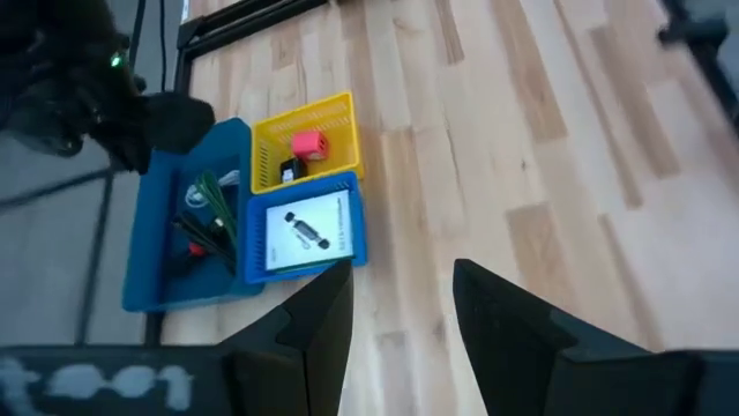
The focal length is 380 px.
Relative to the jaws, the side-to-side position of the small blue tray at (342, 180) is 2 inches left.
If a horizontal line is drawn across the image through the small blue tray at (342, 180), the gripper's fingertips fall below it.
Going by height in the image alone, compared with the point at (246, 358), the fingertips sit higher.
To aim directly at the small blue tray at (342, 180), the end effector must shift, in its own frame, down.
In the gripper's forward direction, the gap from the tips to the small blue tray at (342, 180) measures 14 inches.
